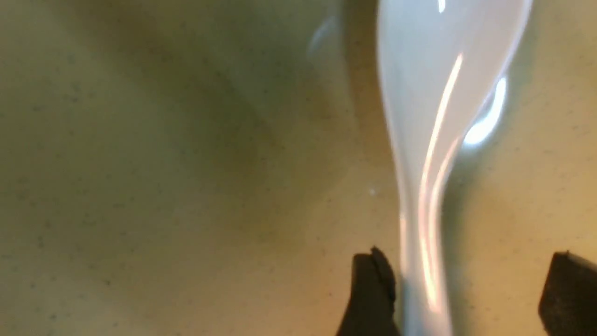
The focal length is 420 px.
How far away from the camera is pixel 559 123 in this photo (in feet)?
0.502

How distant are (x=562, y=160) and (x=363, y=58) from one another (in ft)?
0.279

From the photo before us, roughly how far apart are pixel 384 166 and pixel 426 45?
0.144ft

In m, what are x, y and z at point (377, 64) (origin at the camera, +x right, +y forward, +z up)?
(0.023, 0.141, 0.037)

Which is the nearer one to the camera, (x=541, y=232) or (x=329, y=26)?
(x=329, y=26)

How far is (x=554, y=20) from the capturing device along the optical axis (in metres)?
0.140

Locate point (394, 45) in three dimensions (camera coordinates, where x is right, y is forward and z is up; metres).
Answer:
(0.028, 0.138, 0.042)

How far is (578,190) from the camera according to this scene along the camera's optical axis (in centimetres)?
16.3

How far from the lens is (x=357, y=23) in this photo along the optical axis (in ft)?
0.448

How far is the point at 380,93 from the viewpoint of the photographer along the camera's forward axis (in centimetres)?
14.4

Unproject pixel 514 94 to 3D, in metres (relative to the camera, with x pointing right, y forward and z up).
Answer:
(0.072, 0.148, 0.028)

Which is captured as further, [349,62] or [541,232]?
[541,232]

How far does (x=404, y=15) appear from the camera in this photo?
13.5 centimetres

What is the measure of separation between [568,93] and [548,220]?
0.050 meters

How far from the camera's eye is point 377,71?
0.464 ft

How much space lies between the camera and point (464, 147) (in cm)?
15.4

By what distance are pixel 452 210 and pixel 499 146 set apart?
0.029 metres

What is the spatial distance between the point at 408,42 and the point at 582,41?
60 mm

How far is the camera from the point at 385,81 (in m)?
0.141
